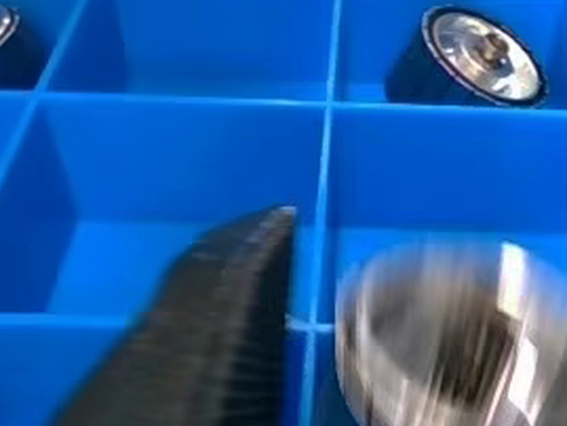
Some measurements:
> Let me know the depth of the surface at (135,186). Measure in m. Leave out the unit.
0.164
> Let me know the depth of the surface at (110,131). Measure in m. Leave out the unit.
0.156
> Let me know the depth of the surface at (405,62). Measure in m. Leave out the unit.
0.176
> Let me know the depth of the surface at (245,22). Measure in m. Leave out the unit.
0.188
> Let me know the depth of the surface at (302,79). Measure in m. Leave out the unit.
0.195
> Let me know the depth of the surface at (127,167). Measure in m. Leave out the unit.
0.161
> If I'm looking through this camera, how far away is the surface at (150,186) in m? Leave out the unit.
0.164
